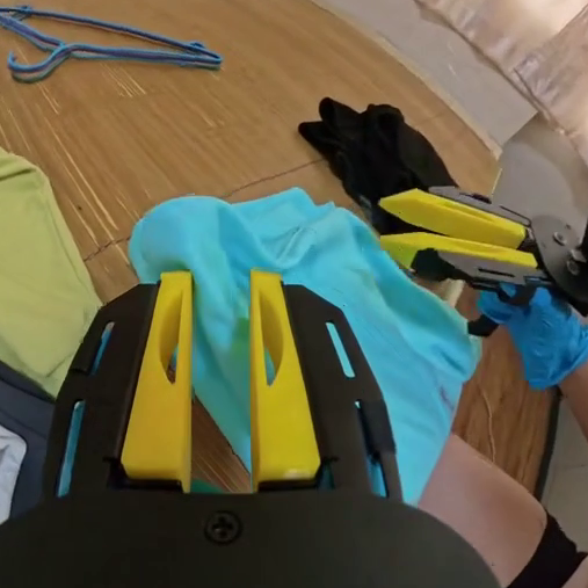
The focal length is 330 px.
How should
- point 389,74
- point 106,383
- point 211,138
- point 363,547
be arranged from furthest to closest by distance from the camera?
1. point 389,74
2. point 211,138
3. point 106,383
4. point 363,547

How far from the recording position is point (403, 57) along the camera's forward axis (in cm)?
105.9

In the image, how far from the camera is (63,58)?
0.299 m

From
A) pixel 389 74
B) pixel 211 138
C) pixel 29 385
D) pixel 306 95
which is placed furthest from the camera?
pixel 389 74

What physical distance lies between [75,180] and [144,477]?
0.981ft

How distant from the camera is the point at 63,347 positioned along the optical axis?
17.2cm

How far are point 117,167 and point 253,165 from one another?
0.164m

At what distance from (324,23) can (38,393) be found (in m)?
1.238

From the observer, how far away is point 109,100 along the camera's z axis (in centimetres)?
31.5

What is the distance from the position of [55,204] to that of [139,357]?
0.239m

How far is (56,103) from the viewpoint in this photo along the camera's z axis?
0.274 meters

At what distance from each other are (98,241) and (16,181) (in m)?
0.100

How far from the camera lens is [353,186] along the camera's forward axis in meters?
0.436

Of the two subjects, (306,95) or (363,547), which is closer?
(363,547)

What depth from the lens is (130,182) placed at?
0.281 meters

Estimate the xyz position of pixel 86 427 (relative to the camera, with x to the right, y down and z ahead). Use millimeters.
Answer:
(-46, 32, 61)

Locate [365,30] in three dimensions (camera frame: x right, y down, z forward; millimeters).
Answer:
(334, -1033, 1045)

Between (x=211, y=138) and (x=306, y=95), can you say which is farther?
(x=306, y=95)

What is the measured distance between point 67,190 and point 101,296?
116 millimetres

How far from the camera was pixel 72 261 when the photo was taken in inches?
8.52

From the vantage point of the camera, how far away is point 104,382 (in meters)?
0.072

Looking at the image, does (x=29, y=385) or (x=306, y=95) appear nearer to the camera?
(x=29, y=385)

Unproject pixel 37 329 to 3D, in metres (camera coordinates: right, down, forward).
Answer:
(-0.166, 0.026, 0.170)
